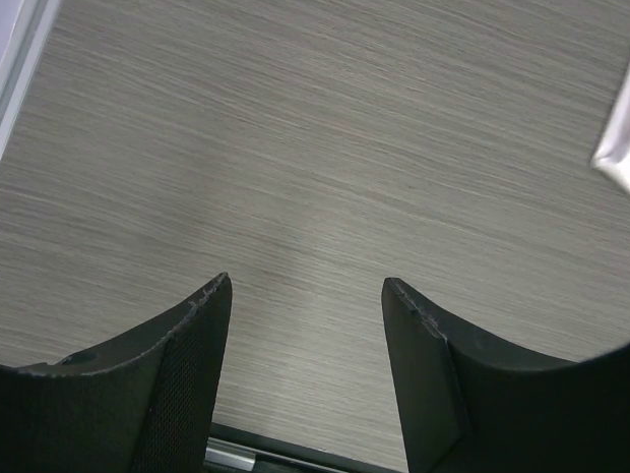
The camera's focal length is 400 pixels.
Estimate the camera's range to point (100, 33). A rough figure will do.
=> approx. 0.34 m
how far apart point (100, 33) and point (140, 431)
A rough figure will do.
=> approx. 0.38 m
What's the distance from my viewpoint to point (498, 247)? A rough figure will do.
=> approx. 0.37 m
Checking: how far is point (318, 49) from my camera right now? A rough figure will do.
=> approx. 0.36 m
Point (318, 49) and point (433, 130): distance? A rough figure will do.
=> approx. 0.13 m
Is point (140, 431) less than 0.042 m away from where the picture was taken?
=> no
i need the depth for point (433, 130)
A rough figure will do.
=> approx. 0.37 m
